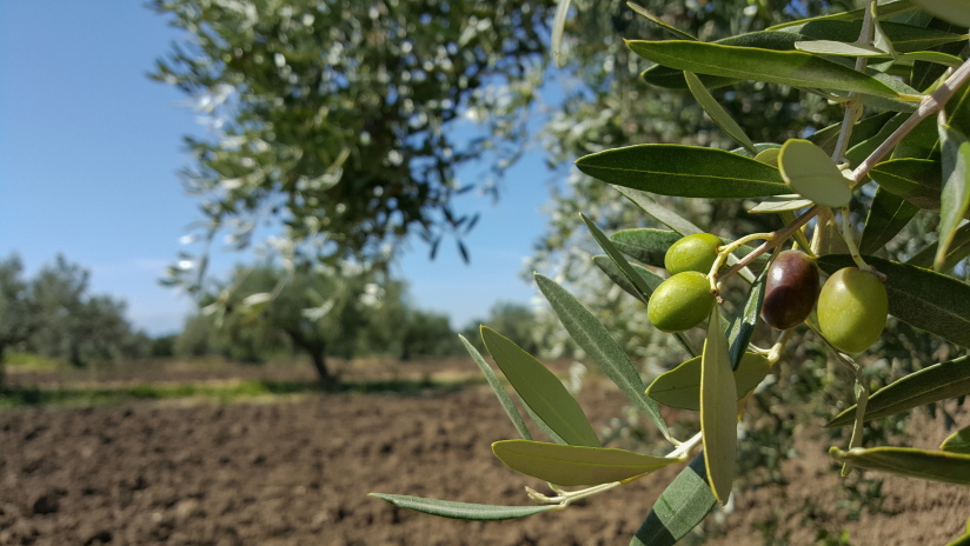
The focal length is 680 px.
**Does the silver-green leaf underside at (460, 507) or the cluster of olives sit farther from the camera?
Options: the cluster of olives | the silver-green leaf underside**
the silver-green leaf underside

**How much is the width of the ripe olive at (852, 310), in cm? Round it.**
2 centimetres

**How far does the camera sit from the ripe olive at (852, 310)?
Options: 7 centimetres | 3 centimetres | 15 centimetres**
15 centimetres

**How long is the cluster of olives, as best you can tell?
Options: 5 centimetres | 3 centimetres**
5 centimetres

